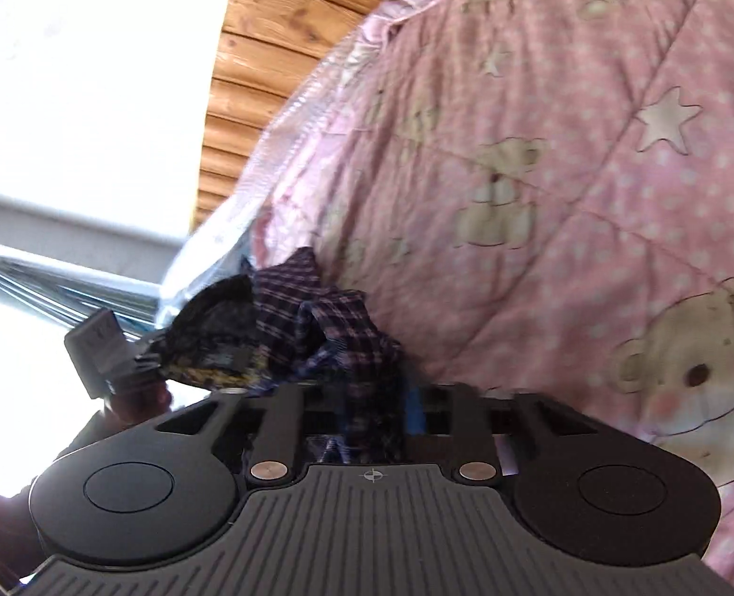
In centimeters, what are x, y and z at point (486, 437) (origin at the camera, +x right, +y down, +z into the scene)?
(2.5, 3.0, 6.9)

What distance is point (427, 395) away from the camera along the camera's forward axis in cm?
9.4

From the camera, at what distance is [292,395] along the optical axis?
88 mm

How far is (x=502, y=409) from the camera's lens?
81mm

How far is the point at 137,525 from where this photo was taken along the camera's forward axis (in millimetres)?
40

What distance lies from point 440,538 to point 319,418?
0.048 m

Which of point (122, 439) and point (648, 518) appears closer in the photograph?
point (648, 518)

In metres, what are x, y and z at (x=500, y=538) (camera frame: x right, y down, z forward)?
(0.020, 0.036, 0.041)

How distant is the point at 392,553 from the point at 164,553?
0.111 ft

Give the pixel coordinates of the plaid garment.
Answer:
(342, 331)

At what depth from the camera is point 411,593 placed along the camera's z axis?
34mm

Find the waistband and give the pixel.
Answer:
[214, 350]

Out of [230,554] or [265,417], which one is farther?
[265,417]

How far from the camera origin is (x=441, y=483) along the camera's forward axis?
55 millimetres

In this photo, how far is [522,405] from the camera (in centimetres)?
8.1

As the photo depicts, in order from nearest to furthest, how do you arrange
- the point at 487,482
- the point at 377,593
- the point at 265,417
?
the point at 377,593 < the point at 487,482 < the point at 265,417

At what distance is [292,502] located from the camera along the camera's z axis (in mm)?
51

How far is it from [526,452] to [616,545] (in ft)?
0.103

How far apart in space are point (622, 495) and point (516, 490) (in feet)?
0.068
